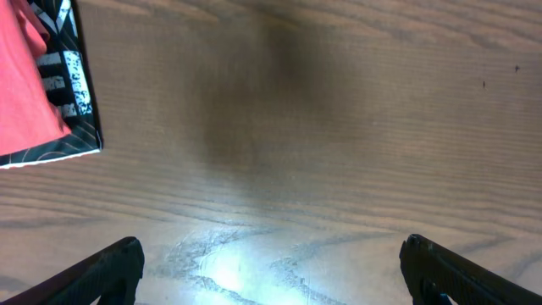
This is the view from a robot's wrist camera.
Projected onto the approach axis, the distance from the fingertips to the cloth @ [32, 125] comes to 0.11 meters.
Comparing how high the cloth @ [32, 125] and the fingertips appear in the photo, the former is higher.
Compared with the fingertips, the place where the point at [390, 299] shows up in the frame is lower.
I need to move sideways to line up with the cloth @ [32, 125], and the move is 0.17 meters left.
